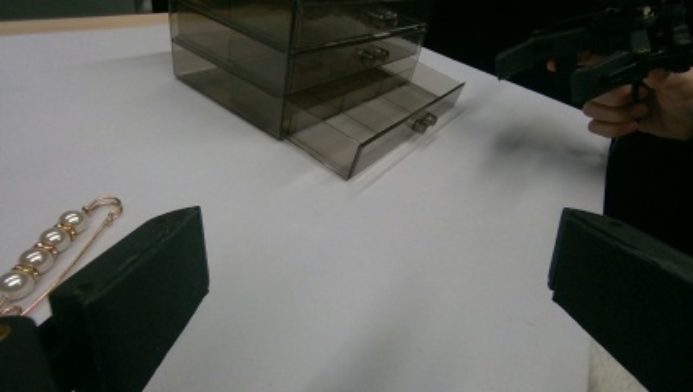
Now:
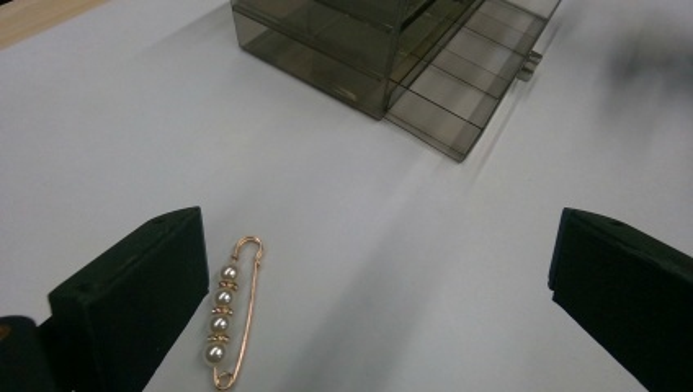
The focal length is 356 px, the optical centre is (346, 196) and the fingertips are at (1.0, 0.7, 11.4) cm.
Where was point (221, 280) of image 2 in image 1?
[58, 221]
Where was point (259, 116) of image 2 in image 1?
[170, 122]
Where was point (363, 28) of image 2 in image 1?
[267, 52]
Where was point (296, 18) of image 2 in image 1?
[219, 50]
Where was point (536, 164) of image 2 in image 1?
[419, 193]
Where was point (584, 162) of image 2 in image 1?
[463, 198]
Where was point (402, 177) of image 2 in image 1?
[289, 182]
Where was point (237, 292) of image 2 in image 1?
[72, 237]
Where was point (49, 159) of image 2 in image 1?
out of view
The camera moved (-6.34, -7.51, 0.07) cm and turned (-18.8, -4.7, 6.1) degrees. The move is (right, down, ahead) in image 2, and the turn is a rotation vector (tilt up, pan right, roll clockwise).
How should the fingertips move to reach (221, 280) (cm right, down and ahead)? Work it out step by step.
Same point in image 1: (58, 221)
Lens distortion: small
Corrected for the turn = (58, 221) rotated by (18.8, 4.7, -6.1) degrees = (97, 133)
Disparity in y = 133 − 280 = -147 px
Pixels from centre = 133 − 196 = -63 px
Depth = (focal length × move down − pixels from centre × move ahead) ÷ disparity = (356 × (-7.51) − (-63) × 0.07) ÷ (-147) = (-2673.56 − (-4.41)) ÷ (-147) = -2669.15 ÷ (-147) = 18.2 cm
Right of the camera = (x − centre x) × depth ÷ focal length = (221 − 346) × 18.2 ÷ 356 = -6.4 cm
Down from the camera = (y − centre y) × depth ÷ focal length = (280 − 196) × 18.2 ÷ 356 = 4.3 cm
From the fingertips = (right, down, depth) − fingertips = (-6.4, 4.3, 18.2) − (1.0, 0.7, 11.4) = (-7.4, 3.6, 6.8) cm
Is that point where the fingertips would close? no
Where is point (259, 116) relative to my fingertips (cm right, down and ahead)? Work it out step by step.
Same point in image 1: (170, 122)
Lens distortion: small
Corrected for the turn = (170, 122) rotated by (18.8, 4.7, -6.1) degrees = (172, 13)
Disparity in y = 13 − 116 = -103 px
Pixels from centre = 13 − 196 = -183 px
Depth = (focal length × move down − pixels from centre × move ahead) ÷ disparity = (356 × (-7.51) − (-183) × 0.07) ÷ (-103) = (-2673.56 − (-12.81)) ÷ (-103) = -2660.75 ÷ (-103) = 25.8 cm
Right of the camera = (x − centre x) × depth ÷ focal length = (259 − 346) × 25.8 ÷ 356 = -6.3 cm
Down from the camera = (y − centre y) × depth ÷ focal length = (116 − 196) × 25.8 ÷ 356 = -5.8 cm
From the fingertips = (right, down, depth) − fingertips = (-6.3, -5.8, 25.8) − (1.0, 0.7, 11.4) = (-7.3, -6.5, 14.4) cm
Is that point where the fingertips would close? no
